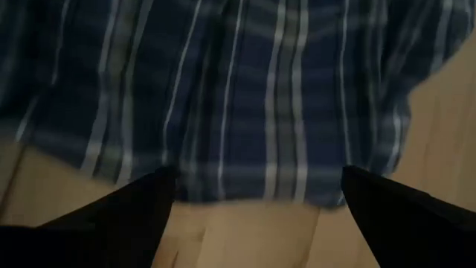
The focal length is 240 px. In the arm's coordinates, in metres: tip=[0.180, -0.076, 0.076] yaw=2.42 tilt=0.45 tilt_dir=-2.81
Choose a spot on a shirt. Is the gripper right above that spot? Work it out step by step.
Shirt: at (245, 96)
Spot straight below the gripper: (230, 165)
Gap right in the image ≈ 0.013 m
Gap up in the image ≈ 0.054 m
Image right, in the arm's axes = (cos(yaw), sin(yaw)) = (cos(2.42), sin(2.42)) = (-0.751, 0.661)
Image up, in the arm's axes = (-sin(yaw), cos(yaw)) = (-0.661, -0.751)
Move = gap right · image right + gap up · image up = 0.013 · (-0.751, 0.661) + 0.054 · (-0.661, -0.751) = (-0.045, -0.032) m
Goal = tip + move = (0.180, -0.076) + (-0.045, -0.032) = (0.135, -0.108) m
Distance to move = √((-0.045)² + (-0.032)²) = 0.055 m
Lined up (within 0.02 m)? 0.055 ≥ 0.02, so no
